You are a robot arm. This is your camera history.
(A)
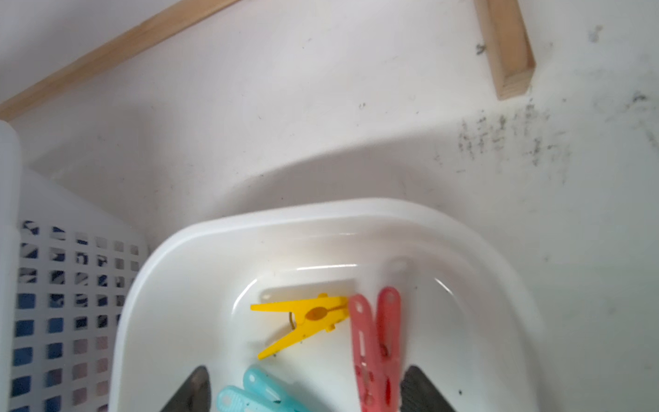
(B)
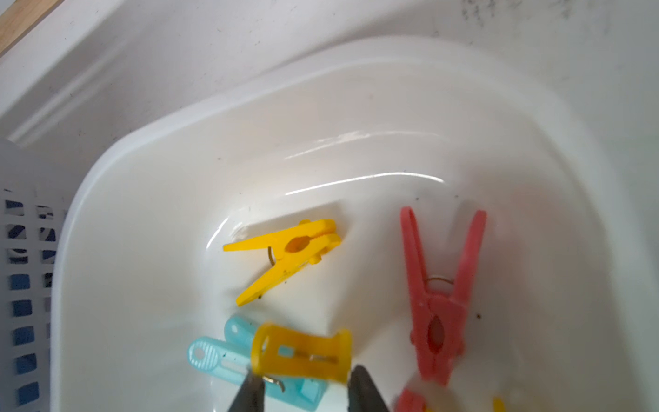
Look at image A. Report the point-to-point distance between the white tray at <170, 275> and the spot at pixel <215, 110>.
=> roughly 12.9 centimetres
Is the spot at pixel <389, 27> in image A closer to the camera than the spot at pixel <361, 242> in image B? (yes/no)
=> no
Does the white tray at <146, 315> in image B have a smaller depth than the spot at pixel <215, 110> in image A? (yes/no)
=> yes
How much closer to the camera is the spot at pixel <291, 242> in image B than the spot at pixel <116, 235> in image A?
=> 4.9 centimetres
